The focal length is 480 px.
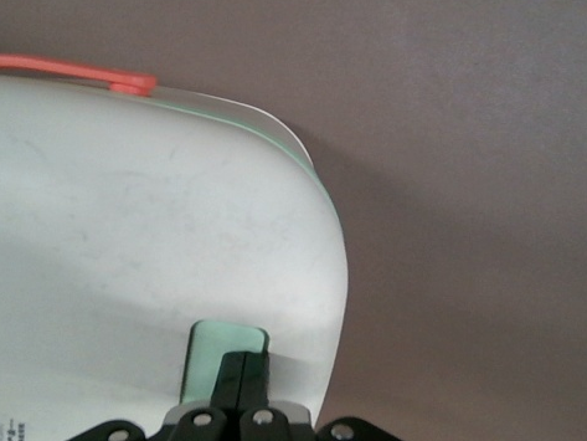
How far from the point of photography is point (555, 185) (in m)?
0.328

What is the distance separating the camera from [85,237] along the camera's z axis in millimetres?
143

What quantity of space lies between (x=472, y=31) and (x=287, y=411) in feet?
0.872

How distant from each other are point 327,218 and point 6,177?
0.324 ft

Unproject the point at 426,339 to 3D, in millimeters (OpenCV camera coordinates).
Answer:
(98, 88, 361)

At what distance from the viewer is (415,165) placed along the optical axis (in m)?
0.322

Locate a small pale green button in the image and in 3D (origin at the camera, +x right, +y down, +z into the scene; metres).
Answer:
[211, 347], at (-0.026, 0.041, 0.155)

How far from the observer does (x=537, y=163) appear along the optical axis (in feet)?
1.060

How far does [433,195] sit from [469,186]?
0.98 inches

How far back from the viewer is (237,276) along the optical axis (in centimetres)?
14.9

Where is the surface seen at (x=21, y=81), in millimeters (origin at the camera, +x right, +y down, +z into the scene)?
(-88, -45, 150)

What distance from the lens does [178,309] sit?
0.150 m

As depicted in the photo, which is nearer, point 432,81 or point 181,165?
point 181,165

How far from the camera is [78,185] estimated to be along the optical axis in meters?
0.140

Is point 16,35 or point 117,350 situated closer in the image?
point 117,350

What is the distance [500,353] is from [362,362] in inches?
4.08

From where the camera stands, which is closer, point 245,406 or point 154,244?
point 245,406

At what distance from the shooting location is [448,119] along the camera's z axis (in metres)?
0.313
